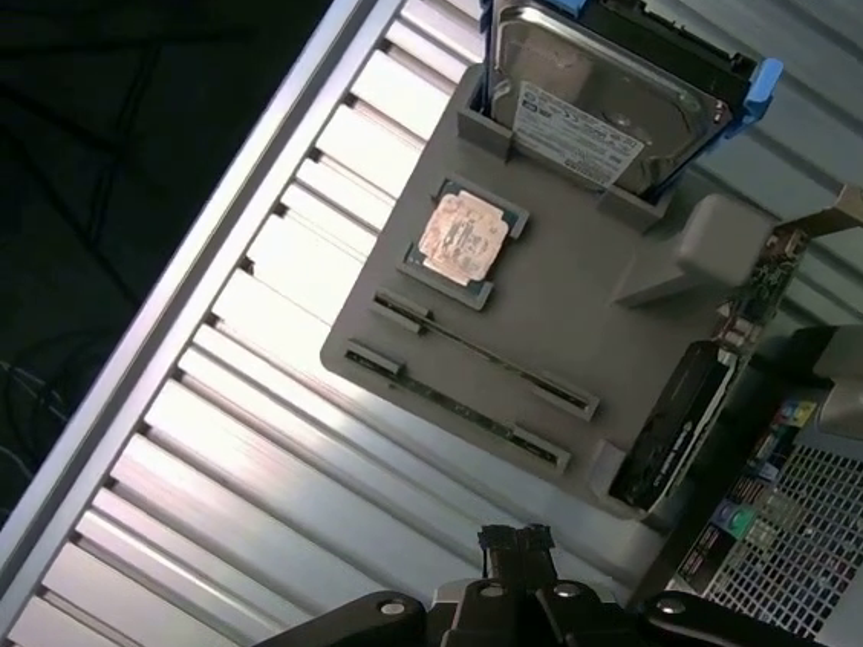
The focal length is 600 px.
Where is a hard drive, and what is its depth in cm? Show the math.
Position in the image: (606, 92)
Opposite edges: (491, 28), (710, 144)
Span in pixels = sqrt((710 - 491)**2 + (144 - 28)**2) = 248 px
Real span ~ 10.1 cm
Distance from the camera = focal length * real span / span in pixels = 600 * 10.1 / 248 = 24.4 cm
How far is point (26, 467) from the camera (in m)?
1.197
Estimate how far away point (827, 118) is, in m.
0.376
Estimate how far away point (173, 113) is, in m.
1.139
